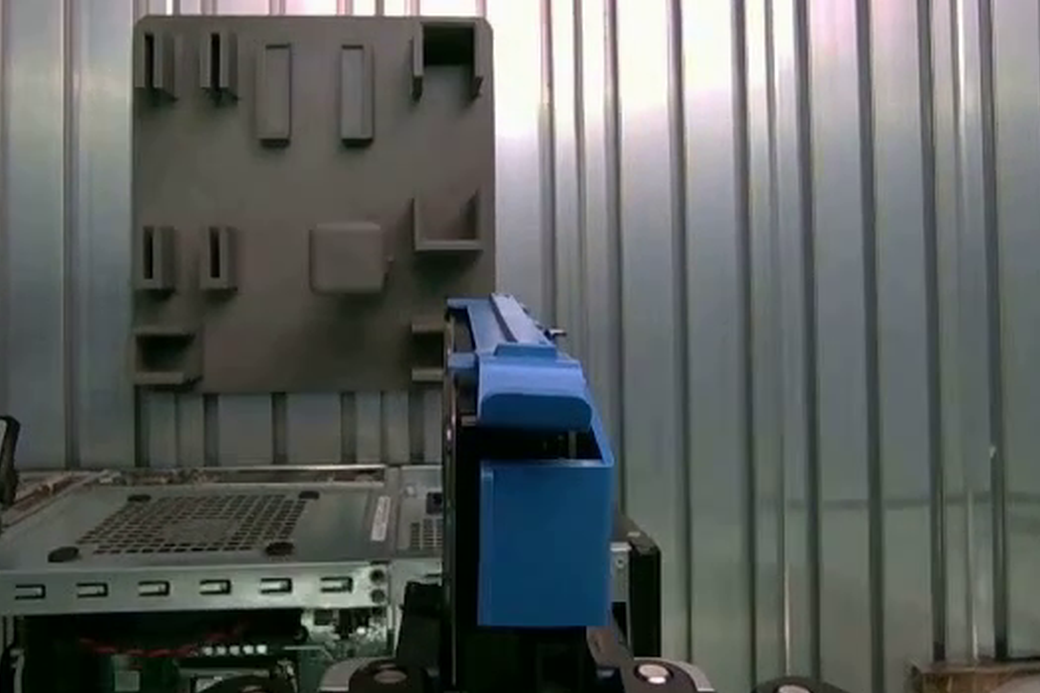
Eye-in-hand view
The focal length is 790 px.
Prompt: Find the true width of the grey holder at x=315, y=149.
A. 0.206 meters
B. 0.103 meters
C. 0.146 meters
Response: A. 0.206 meters

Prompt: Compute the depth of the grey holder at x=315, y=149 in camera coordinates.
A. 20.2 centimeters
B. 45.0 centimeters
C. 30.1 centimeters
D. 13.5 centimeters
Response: B. 45.0 centimeters

